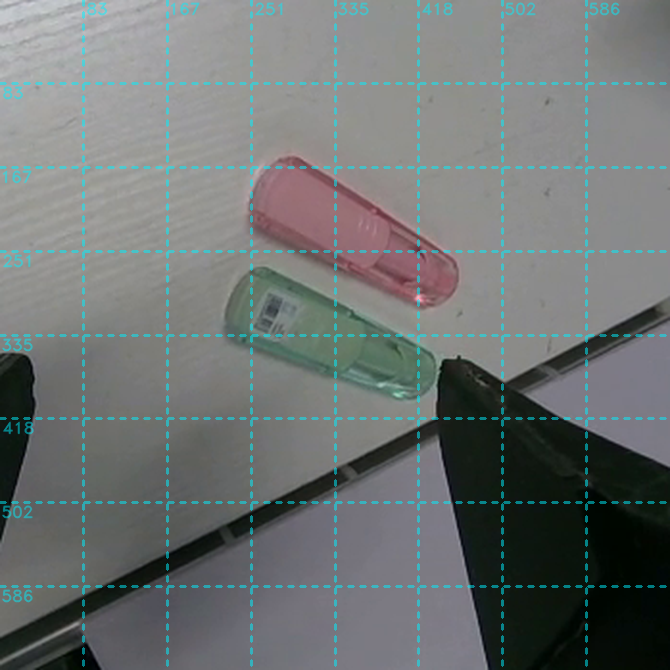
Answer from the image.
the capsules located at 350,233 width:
2.6 centimeters
